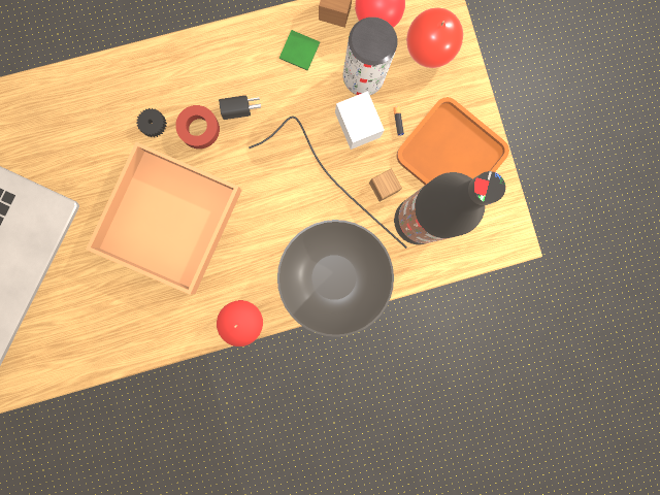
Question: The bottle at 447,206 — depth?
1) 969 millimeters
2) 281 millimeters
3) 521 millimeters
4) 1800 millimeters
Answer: 3

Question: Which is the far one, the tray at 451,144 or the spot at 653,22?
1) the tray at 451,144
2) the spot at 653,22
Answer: 2

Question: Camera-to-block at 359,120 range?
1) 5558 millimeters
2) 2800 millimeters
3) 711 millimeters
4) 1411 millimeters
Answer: 3

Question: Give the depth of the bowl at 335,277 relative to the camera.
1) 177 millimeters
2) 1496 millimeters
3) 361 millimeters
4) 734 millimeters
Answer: 4

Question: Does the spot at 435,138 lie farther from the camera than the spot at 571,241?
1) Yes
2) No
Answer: 2

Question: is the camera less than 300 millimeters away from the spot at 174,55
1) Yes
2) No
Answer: 2

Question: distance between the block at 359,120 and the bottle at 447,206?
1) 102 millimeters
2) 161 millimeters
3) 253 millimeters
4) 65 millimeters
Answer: 3

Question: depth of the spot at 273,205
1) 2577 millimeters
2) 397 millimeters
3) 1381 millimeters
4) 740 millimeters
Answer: 4

